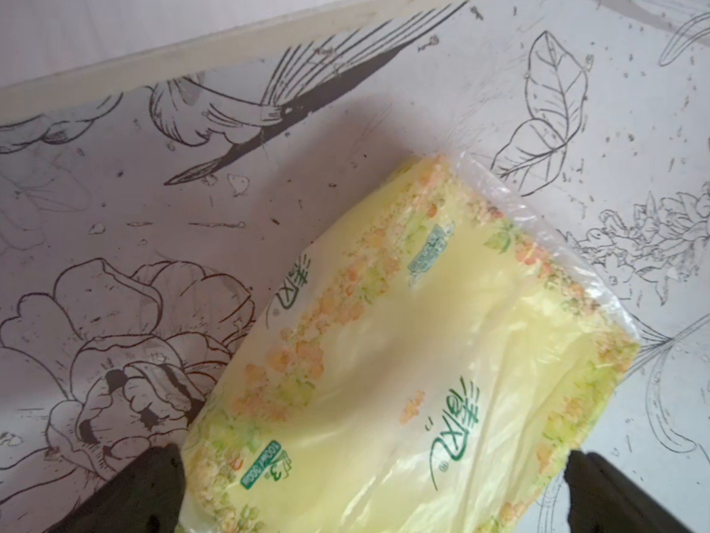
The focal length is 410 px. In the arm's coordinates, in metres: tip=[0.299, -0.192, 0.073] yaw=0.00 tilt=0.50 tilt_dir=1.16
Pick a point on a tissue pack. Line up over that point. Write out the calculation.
Tissue pack: pixel (412, 376)
Going straight down, the gripper lands at: (358, 424)
Error right in the image ≈ 0.016 m
Error up in the image ≈ 0.012 m
Image right, in the arm's axes = (cos(yaw), sin(yaw)) = (cos(0.00), sin(0.00)) = (1.000, 0.000)
Image up, in the arm's axes = (-sin(yaw), cos(yaw)) = (0.000, 1.000)
Move = error right · image right + error up · image up = 0.016 · (1.000, 0.000) + 0.012 · (0.000, 1.000) = (0.016, 0.012) m
Target = tip + move = (0.299, -0.192) + (0.016, 0.012) = (0.315, -0.180) m
Distance to move = √(0.016² + 0.012²) = 0.02000 m
Lined up before moving (within 0.02 m)? 0.02000 ≥ 0.02, so no
